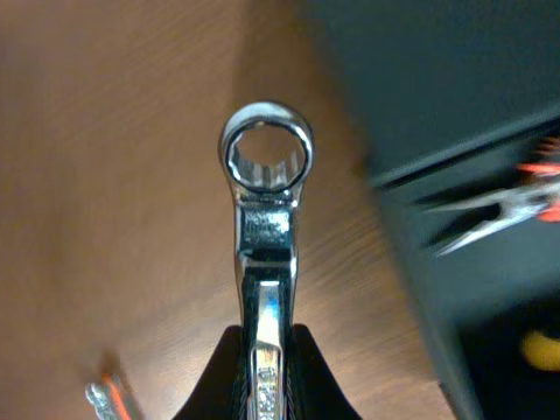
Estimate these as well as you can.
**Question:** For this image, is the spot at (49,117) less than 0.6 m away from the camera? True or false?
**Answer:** True

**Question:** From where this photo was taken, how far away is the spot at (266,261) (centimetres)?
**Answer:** 8.1

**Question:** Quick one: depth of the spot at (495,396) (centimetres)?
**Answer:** 25.4

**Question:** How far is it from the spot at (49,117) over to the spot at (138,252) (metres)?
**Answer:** 0.115

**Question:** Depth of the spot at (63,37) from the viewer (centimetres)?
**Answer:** 25.0

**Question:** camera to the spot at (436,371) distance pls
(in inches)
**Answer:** 11.3

